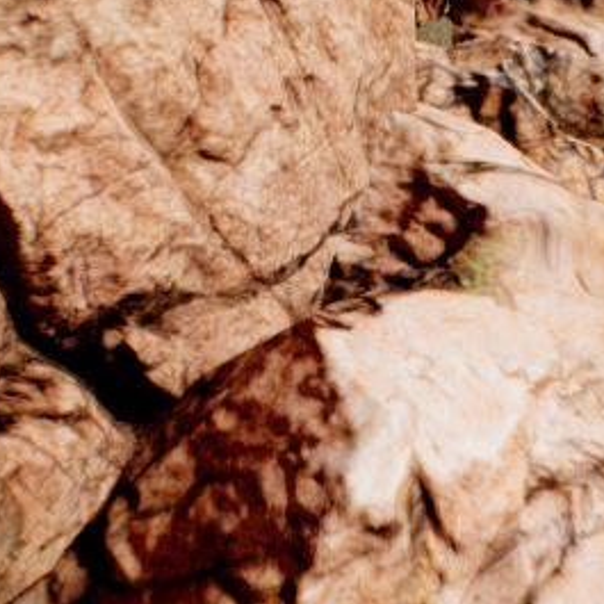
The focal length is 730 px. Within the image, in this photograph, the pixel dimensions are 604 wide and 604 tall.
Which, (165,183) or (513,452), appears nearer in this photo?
(513,452)

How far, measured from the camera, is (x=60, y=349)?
6.90 meters

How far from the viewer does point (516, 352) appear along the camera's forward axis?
729 cm

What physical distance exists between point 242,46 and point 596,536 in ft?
18.6

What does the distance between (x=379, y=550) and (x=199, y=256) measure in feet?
11.0

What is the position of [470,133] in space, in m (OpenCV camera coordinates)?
(2.32, -2.32, 9.52)

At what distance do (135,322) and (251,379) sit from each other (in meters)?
1.27

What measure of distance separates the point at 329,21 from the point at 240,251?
2814mm

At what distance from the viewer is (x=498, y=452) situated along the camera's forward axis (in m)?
6.21

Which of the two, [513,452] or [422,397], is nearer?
[422,397]

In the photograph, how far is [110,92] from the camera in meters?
6.59

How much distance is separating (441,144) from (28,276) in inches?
198

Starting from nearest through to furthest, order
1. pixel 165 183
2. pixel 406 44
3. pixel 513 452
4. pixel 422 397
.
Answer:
pixel 422 397 → pixel 513 452 → pixel 165 183 → pixel 406 44

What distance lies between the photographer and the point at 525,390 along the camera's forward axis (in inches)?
275

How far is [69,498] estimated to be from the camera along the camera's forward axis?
21.2ft

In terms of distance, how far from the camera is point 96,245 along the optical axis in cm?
654

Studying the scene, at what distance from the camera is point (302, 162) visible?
7.98 meters

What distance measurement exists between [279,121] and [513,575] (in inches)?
191

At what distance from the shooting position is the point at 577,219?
29.6ft

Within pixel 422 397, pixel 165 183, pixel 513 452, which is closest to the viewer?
pixel 422 397

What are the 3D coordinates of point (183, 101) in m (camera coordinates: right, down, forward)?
(-1.07, -1.93, 6.99)

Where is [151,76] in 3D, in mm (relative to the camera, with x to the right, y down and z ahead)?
(-1320, -2085, 6757)

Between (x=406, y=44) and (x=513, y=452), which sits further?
(x=406, y=44)
